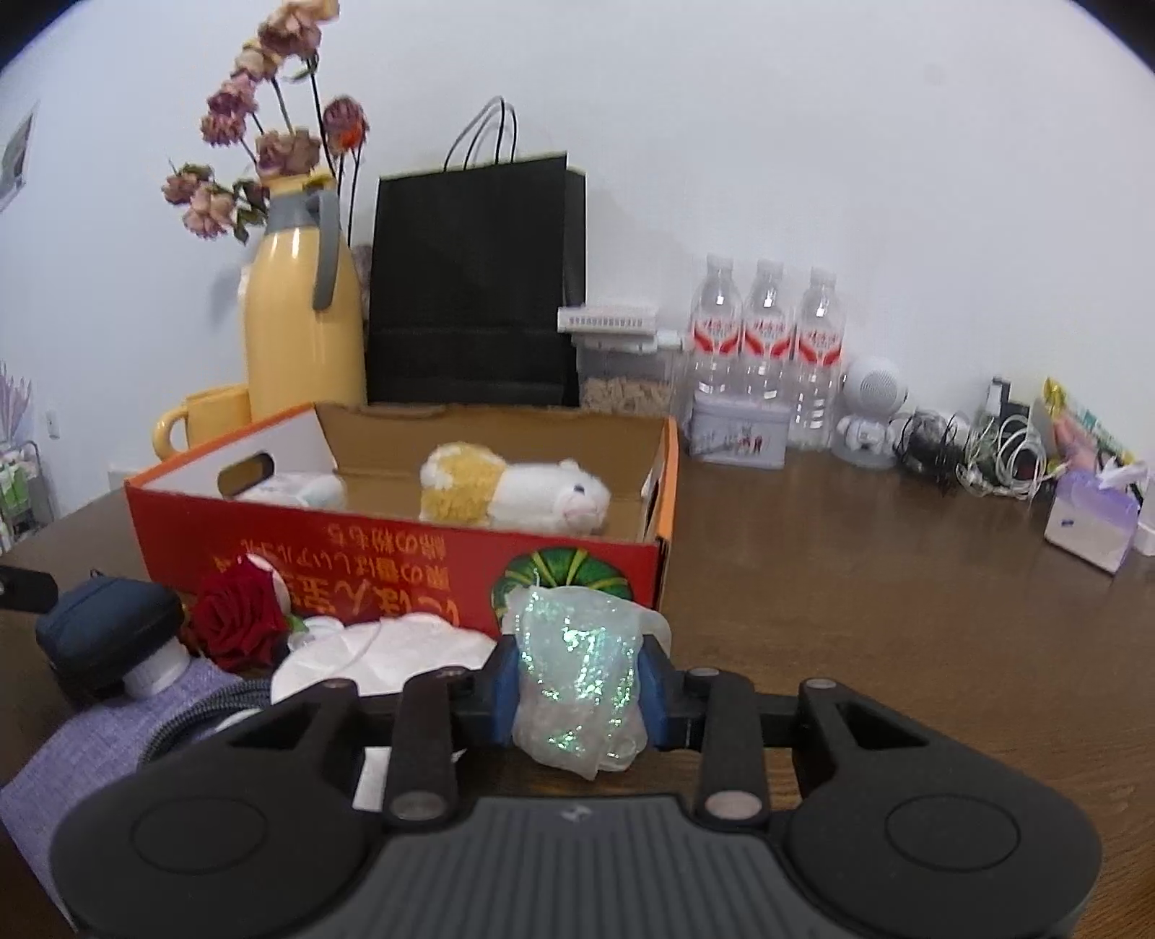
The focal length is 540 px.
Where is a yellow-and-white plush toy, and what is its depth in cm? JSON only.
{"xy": [467, 484], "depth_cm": 31.9}
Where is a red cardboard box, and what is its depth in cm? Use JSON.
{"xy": [362, 562], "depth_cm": 23.0}
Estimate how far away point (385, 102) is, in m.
0.58
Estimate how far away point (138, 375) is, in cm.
86.8
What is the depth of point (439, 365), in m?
0.61
